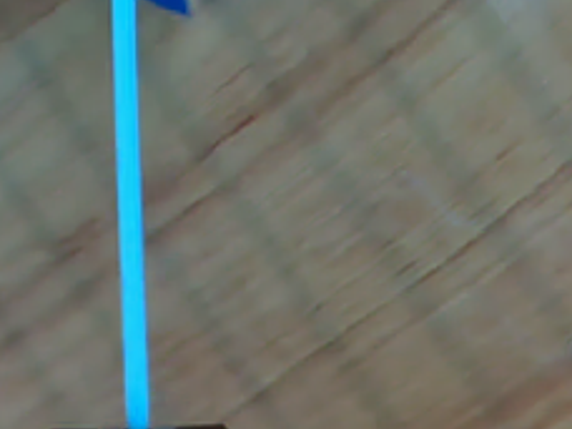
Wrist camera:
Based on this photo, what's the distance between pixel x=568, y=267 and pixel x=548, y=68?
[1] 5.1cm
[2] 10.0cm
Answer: 1
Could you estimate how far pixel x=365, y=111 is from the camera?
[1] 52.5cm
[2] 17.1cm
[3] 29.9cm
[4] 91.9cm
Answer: 3
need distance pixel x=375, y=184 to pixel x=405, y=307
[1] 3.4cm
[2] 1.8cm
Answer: 1
